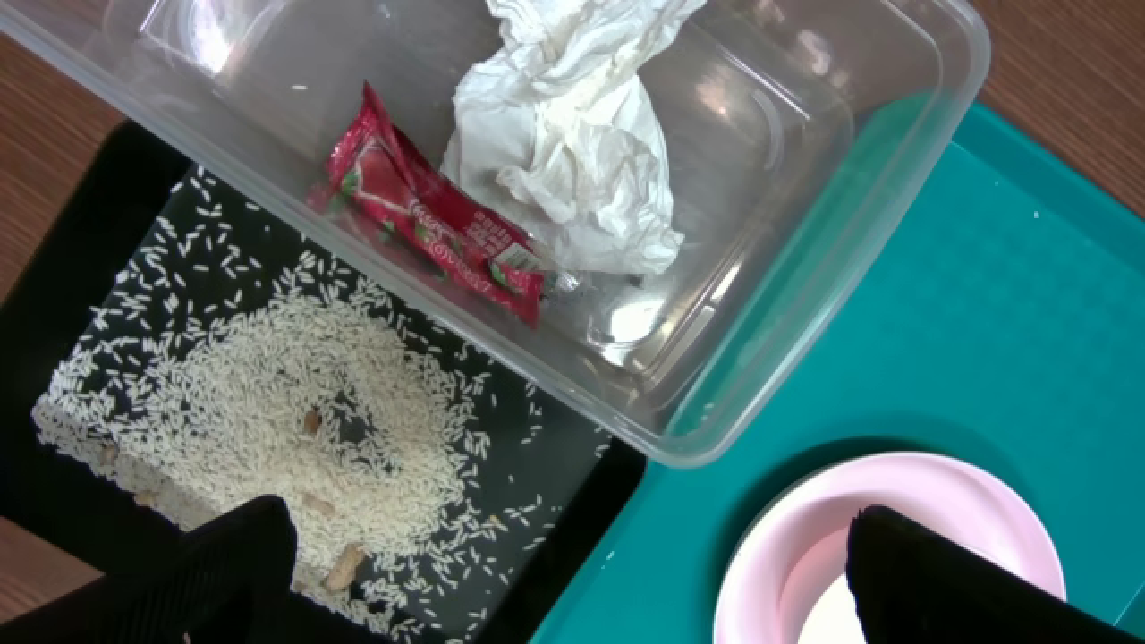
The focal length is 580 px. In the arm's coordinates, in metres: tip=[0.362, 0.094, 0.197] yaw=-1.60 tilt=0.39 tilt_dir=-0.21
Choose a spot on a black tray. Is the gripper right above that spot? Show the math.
Black tray: at (65, 503)
Where the gripper would land: (549, 399)
Offset right in the picture ≈ -0.238 m
Offset up in the picture ≈ -0.071 m
Picture right, in the arm's axes = (cos(yaw), sin(yaw)) = (cos(-1.60), sin(-1.60)) = (-0.029, -1.000)
Picture up, in the arm's axes = (-sin(yaw), cos(yaw)) = (1.000, -0.029)
Move = offset right × picture right + offset up × picture up = -0.238 × (-0.029, -1.000) + (-0.071) × (1.000, -0.029) = (-0.064, 0.240) m
Goal = tip + move = (0.362, 0.094) + (-0.064, 0.240) = (0.298, 0.334) m
Distance to move = √((-0.064)² + 0.240²) = 0.248 m
Lined up (within 0.02 m)? 0.248 ≥ 0.02, so no
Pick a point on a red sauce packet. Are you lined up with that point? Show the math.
Red sauce packet: at (383, 176)
Where the gripper would land: (549, 399)
Offset right in the picture ≈ -0.072 m
Offset up in the picture ≈ 0.087 m
Picture right, in the arm's axes = (cos(yaw), sin(yaw)) = (cos(-1.60), sin(-1.60)) = (-0.029, -1.000)
Picture up, in the arm's axes = (-sin(yaw), cos(yaw)) = (1.000, -0.029)
Move = offset right × picture right + offset up × picture up = -0.072 × (-0.029, -1.000) + 0.087 × (1.000, -0.029) = (0.089, 0.069) m
Goal = tip + move = (0.362, 0.094) + (0.089, 0.069) = (0.451, 0.163) m
Distance to move = √(0.089² + 0.069²) = 0.113 m
Lined up (within 0.02 m)? 0.113 ≥ 0.02, so no
